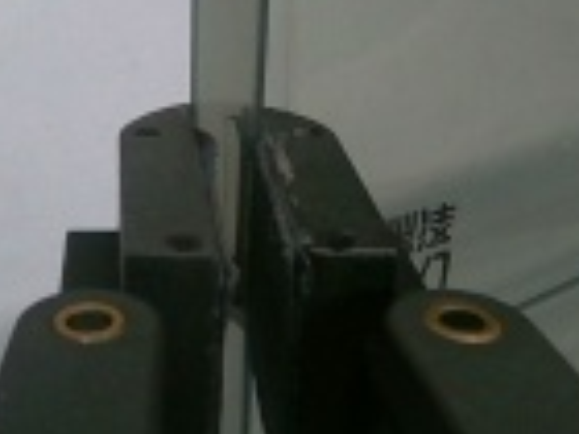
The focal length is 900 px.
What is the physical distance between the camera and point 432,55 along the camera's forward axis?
0.534 ft

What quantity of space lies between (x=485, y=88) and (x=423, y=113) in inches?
0.63

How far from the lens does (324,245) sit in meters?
0.081

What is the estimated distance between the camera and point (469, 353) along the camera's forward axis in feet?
0.240

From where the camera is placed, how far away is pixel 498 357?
73 millimetres

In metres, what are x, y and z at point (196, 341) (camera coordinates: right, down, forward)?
(-0.009, 0.011, 0.082)

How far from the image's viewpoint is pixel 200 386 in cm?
8.3

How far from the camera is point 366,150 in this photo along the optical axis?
0.155m

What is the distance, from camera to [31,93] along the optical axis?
197mm

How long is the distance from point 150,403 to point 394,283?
27 millimetres

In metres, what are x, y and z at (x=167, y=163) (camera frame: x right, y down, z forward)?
(-0.014, -0.006, 0.100)

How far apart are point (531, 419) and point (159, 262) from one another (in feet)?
0.108

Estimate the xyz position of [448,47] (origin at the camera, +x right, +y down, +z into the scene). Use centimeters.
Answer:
(2.7, -3.0, 16.6)

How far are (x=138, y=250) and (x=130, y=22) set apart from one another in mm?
156

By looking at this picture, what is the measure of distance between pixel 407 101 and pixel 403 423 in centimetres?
9.6

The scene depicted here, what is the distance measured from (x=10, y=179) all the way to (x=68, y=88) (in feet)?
0.104

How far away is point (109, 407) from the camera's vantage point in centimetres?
6.4

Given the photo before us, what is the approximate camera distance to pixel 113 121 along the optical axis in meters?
0.203
